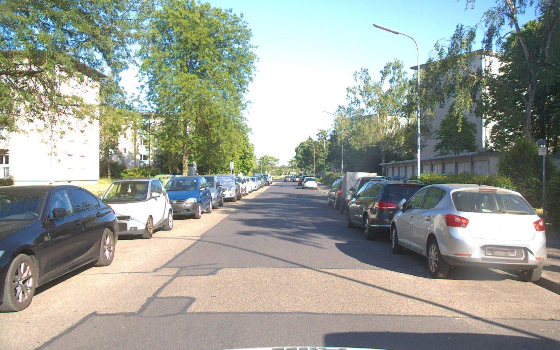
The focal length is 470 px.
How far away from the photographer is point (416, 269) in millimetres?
7920

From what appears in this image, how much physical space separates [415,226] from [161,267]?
4551 millimetres

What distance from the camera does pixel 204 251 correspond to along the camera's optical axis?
32.4ft

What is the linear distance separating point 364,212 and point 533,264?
602 centimetres

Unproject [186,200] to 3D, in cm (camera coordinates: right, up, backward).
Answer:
(-358, -98, -1719)

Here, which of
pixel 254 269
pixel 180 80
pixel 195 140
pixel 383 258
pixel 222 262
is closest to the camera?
pixel 254 269

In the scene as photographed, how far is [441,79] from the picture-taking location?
21515mm

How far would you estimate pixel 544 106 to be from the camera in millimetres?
46132

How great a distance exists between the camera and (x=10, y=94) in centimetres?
1308

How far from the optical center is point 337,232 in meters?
13.1

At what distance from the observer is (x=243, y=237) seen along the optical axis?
1184 cm

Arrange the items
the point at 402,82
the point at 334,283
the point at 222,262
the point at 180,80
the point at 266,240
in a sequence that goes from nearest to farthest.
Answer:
the point at 334,283
the point at 222,262
the point at 266,240
the point at 180,80
the point at 402,82

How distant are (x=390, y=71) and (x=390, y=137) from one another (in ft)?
34.5

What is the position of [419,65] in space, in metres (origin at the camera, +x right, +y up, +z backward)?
(7.03, 5.30, -24.48)

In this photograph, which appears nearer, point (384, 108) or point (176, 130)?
point (384, 108)

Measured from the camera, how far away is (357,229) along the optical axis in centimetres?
1394

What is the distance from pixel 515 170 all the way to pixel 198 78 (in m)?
41.8

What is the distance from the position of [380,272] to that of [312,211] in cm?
1271

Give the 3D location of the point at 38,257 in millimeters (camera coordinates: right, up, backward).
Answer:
(-3125, -1032, -5970)

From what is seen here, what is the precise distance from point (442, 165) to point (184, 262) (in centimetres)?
3087

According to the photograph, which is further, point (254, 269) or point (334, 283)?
point (254, 269)

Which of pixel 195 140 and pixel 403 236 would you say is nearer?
pixel 403 236

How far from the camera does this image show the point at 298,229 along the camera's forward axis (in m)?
13.6
